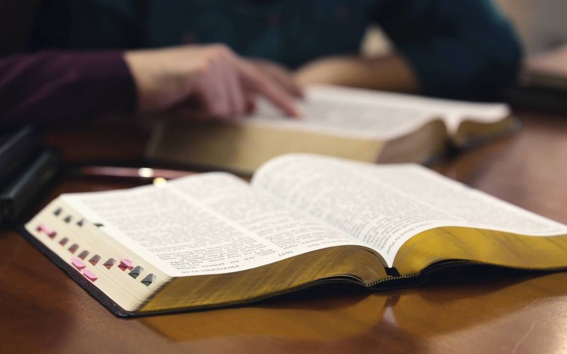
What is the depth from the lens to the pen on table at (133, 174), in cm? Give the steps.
Edge pixels: (72, 170), (195, 174)
Physical size parallel to the image plane ≈ 14.5 cm
Size in the image = √((195 − 72)² + (174 − 170)²) = 123 px
Focal length ≈ 630 px
Depth = focal length × physical size ÷ size in the image = 630 × 14.5 ÷ 123 = 74.3 cm
